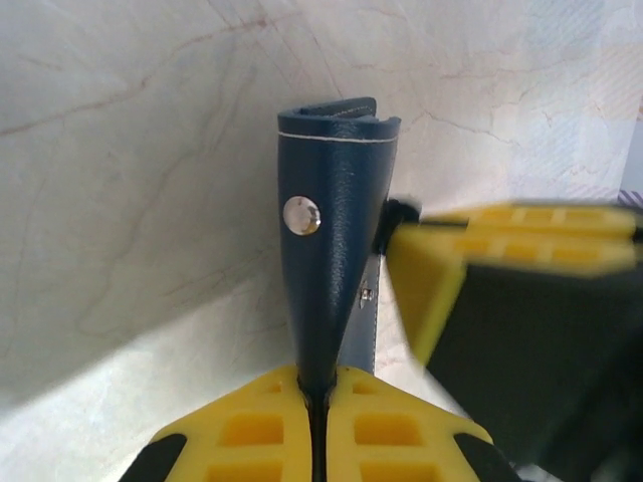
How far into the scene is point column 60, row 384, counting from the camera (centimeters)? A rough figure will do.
9 cm.
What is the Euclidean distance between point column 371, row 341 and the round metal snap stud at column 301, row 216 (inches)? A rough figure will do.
3 in.
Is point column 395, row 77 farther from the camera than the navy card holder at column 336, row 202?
Yes.
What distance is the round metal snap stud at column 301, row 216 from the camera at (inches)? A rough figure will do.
3 in.
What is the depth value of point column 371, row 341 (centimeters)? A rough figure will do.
13 cm.
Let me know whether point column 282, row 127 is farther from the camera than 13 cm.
No.
